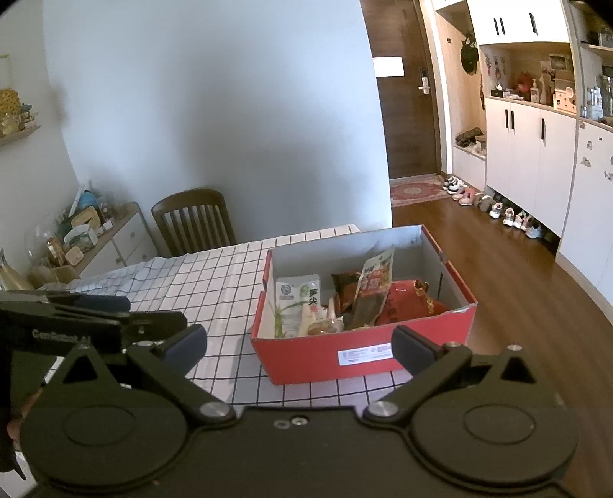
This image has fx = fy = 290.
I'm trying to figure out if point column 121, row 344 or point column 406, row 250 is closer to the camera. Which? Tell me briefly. Point column 121, row 344 is the nearer one.
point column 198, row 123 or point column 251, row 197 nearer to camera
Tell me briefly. It looks like point column 198, row 123 is nearer.
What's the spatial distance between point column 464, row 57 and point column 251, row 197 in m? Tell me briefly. About 2.57 metres.
